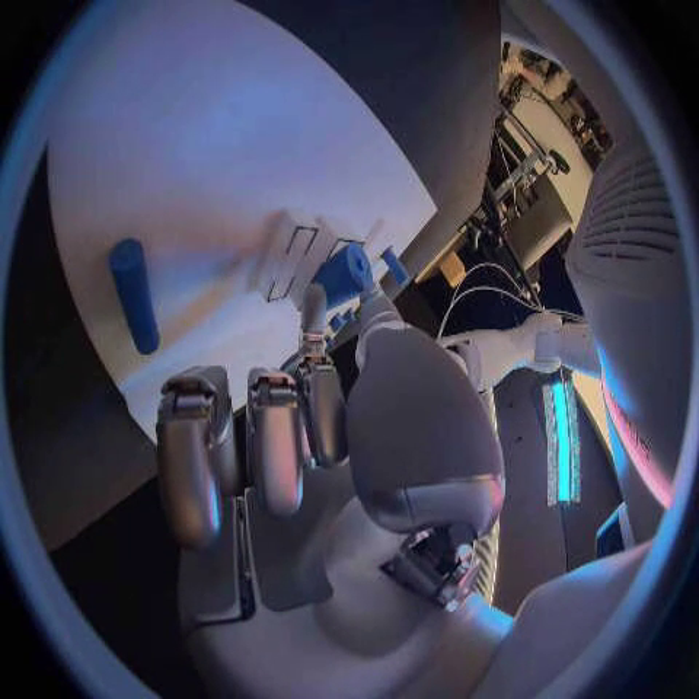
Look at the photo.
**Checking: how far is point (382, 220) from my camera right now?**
About 19.1 cm.

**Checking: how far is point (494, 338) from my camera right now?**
About 36.4 cm.

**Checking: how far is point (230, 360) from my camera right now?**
About 18.7 cm.

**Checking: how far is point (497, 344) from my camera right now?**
About 36.0 cm.

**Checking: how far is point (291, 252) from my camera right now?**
About 11.7 cm.

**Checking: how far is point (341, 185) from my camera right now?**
About 11.8 cm.

